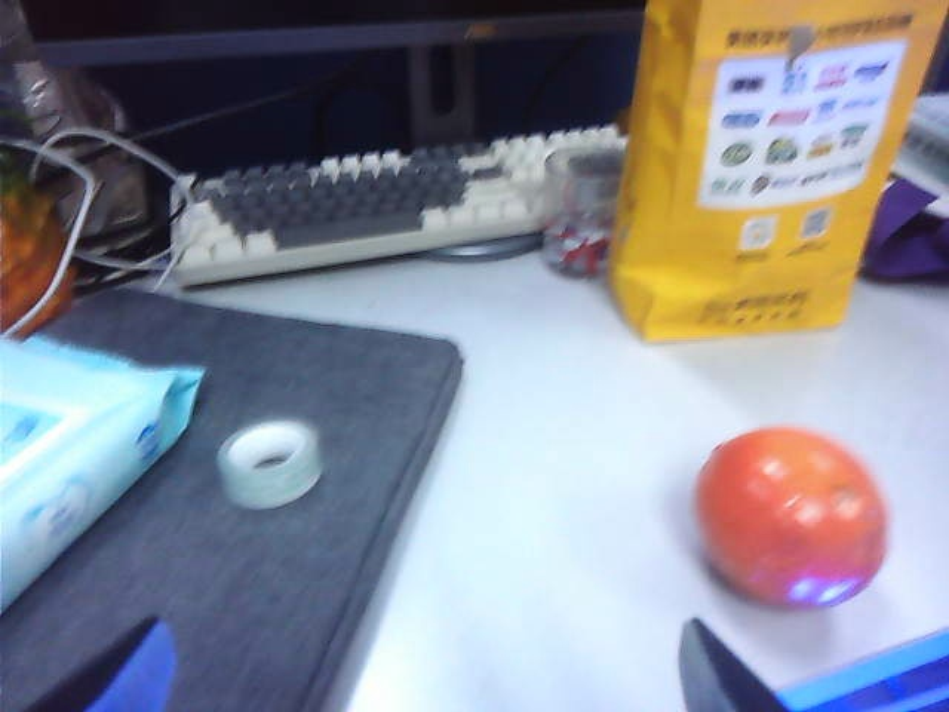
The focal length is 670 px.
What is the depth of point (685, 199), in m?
0.408
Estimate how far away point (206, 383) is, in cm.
40.0
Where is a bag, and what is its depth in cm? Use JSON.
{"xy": [773, 107], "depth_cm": 37.4}
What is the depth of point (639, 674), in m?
0.278
